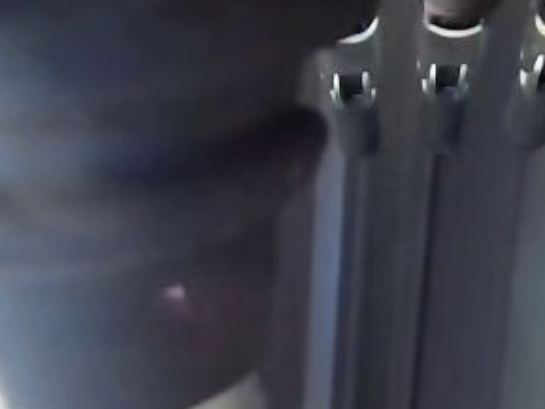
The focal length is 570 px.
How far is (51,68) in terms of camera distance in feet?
0.170

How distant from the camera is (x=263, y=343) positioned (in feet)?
0.253

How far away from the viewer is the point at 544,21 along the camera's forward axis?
11.4 cm

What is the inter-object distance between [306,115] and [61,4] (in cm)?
2.9

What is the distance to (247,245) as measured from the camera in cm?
6.8

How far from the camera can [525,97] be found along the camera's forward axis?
0.157 m

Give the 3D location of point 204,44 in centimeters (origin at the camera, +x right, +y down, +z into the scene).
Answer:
(-0.6, -1.4, 5.5)

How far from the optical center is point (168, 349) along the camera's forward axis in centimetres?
6.9

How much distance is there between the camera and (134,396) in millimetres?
70

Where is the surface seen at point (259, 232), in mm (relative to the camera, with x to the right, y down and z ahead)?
(-1, 3, 69)

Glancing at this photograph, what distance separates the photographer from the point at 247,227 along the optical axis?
2.63 inches

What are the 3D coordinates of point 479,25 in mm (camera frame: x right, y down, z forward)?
(55, -48, 153)

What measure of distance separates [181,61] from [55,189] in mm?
17

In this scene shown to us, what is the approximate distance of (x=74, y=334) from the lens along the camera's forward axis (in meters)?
0.065
